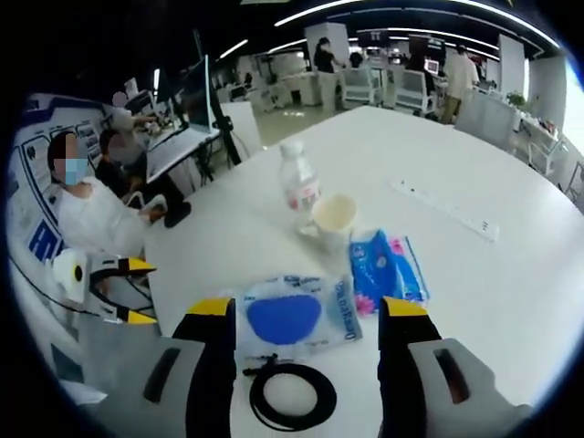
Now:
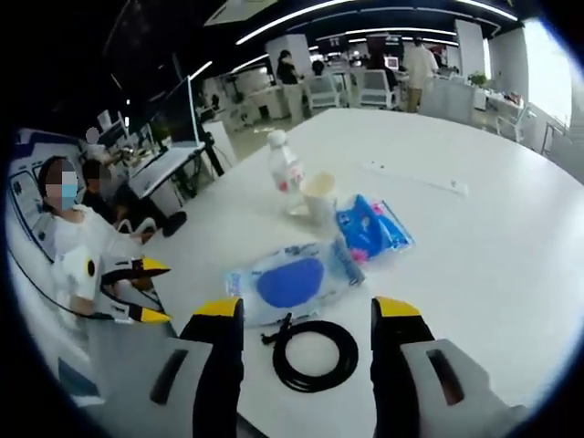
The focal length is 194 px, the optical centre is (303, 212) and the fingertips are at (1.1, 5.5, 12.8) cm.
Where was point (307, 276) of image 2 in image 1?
[302, 316]
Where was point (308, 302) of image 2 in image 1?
[297, 345]
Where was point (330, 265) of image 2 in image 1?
[330, 308]
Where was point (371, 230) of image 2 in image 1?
[385, 275]
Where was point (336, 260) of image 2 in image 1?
[337, 305]
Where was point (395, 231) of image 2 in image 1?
[411, 280]
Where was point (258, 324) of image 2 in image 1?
[243, 355]
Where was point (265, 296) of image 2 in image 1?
[254, 326]
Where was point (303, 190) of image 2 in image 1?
[315, 215]
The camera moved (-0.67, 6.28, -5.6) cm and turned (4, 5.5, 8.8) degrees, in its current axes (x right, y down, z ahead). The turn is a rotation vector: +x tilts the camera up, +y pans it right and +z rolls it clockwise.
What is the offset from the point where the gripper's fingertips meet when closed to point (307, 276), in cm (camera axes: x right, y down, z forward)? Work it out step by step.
In image 1: (302, 316)
Lens distortion: too large to triangulate
Depth by eye ≈ 28.6 cm
Right of the camera ≈ 0.7 cm
Down from the camera ≈ 9.9 cm
From the fingertips = (right, down, depth) - fingertips = (0.7, 9.9, 28.6) - (1.1, 5.5, 12.8) = (-0.4, 4.4, 15.8) cm
Between the fingers? no
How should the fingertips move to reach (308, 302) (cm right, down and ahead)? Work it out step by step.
In image 1: (297, 345)
Lens distortion: too large to triangulate
Depth by eye ≈ 25.7 cm
Right of the camera ≈ 0.8 cm
Down from the camera ≈ 13.0 cm
From the fingertips = (right, down, depth) - fingertips = (0.8, 13.0, 25.7) - (1.1, 5.5, 12.8) = (-0.3, 7.5, 12.9) cm
Between the fingers? no
